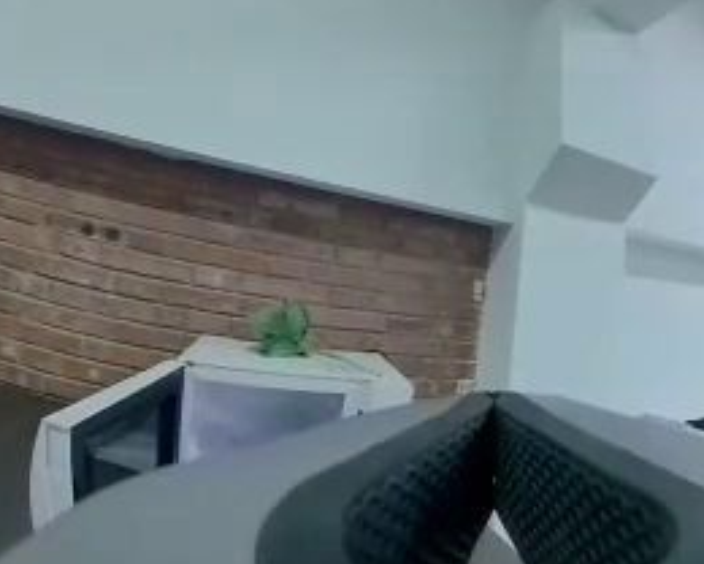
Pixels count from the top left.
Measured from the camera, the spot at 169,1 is 0.943 meters away.
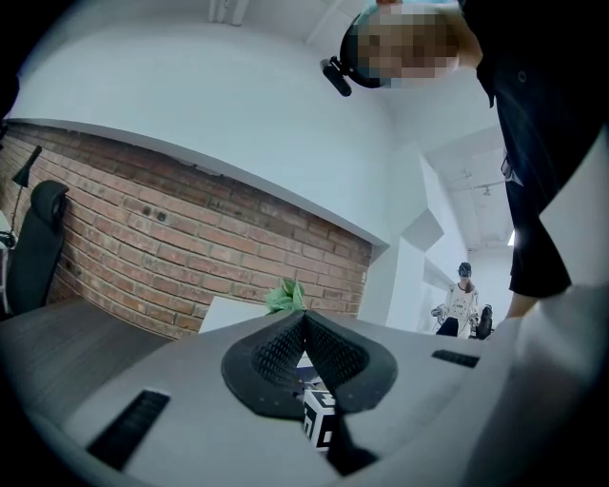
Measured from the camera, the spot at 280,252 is 0.594 meters away.
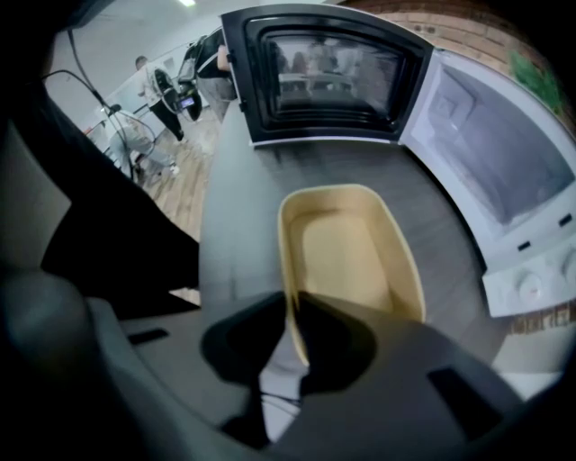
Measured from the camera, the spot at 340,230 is 0.157 meters away.
